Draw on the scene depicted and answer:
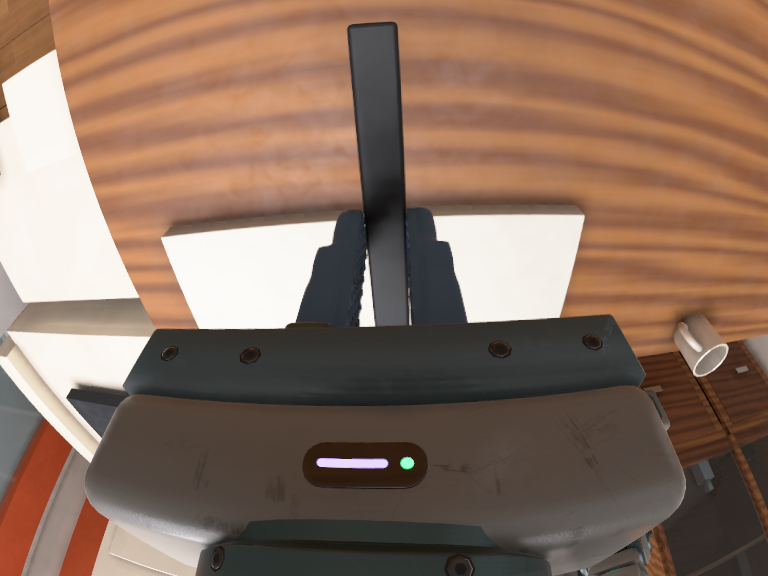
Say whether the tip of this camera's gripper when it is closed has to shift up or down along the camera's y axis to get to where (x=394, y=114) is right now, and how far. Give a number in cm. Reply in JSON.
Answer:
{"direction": "up", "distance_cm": 3.9}

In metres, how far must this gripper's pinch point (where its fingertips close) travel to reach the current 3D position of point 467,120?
0.212

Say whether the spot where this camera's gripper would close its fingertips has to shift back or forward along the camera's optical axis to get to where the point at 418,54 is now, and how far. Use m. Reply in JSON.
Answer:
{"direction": "forward", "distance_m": 0.118}

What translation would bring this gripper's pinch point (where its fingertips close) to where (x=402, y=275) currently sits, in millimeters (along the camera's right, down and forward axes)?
(8, 20, 11)

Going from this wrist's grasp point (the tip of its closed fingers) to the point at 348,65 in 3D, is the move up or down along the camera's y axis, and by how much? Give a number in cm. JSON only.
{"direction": "up", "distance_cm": 16.7}

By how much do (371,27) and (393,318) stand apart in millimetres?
133

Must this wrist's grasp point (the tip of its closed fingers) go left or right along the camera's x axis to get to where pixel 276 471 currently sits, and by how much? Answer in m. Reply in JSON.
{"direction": "left", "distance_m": 0.018}

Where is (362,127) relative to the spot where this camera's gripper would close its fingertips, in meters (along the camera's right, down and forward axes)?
(-0.009, -0.035, -0.029)

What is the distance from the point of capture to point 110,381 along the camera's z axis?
0.808 metres

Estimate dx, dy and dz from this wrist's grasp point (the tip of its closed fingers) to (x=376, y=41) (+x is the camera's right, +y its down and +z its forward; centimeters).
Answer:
(-0.4, -6.1, -4.9)

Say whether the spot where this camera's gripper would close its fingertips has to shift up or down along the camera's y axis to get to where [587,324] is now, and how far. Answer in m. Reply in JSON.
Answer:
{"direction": "down", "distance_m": 0.033}

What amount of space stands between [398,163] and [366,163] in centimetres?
1.2

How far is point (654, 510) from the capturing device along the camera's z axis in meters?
0.042

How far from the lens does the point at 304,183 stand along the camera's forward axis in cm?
35.5

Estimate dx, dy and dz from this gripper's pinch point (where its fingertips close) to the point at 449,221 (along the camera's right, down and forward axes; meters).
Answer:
(0.061, -0.038, 0.189)

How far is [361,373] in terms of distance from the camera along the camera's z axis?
0.069 metres

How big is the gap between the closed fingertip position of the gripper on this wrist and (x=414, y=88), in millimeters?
204

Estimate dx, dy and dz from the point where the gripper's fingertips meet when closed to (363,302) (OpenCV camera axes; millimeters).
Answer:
(-23, 41, 249)

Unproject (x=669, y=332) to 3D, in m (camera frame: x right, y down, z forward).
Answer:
(0.448, 0.070, 0.474)

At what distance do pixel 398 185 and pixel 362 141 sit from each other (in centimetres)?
2.3
